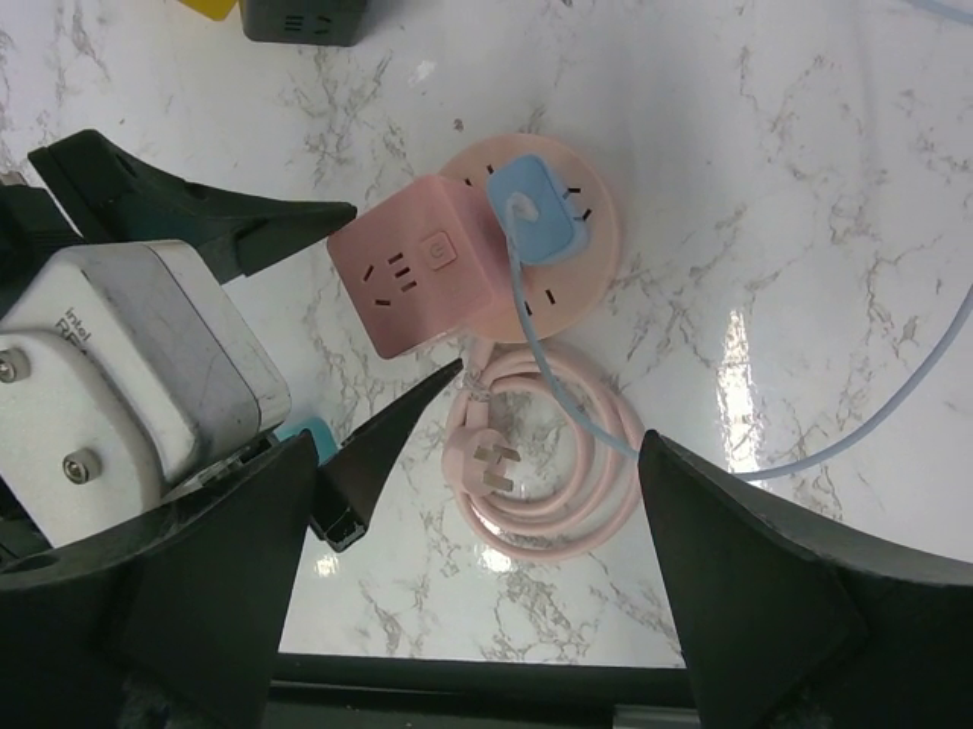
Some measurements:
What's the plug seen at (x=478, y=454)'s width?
Approximately 3.5 cm
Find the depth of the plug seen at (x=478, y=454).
Approximately 33.6 cm
